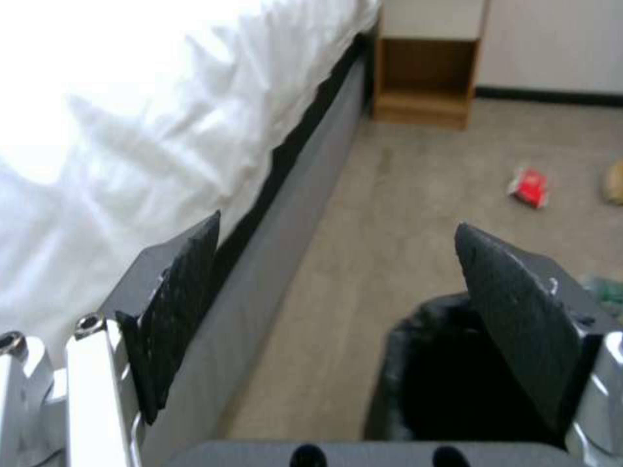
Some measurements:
Q: Estimate the distance between the camera and the spot at pixel (505, 17). Give it in cm. A rough figure will do.
A: Roughly 137 cm.
Q: Now determine: the spot at pixel (451, 276) or the spot at pixel (324, 125), which is farther from the camera?
A: The spot at pixel (324, 125) sits farther back.
Q: The spot at pixel (445, 154) — depth? Give it in cm. A rough figure will do.
A: Around 121 cm.
Q: Taking 300 cm as the threshold, is the spot at pixel (403, 30) beyond it from the camera? Yes or no?
A: No
